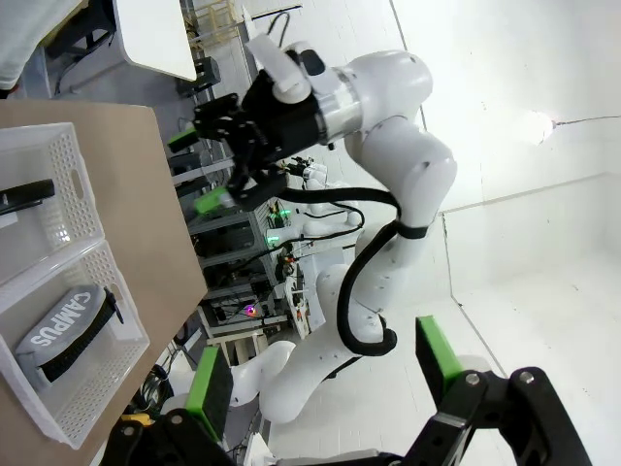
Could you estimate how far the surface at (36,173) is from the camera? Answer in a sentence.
I'd say 46 centimetres.
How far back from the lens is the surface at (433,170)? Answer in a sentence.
The camera is 41 centimetres from the surface at (433,170).
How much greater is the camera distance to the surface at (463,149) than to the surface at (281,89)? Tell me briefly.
Something like 318 centimetres.
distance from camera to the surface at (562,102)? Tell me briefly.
About 314 centimetres.
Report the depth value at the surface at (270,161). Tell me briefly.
Maybe 38 centimetres.
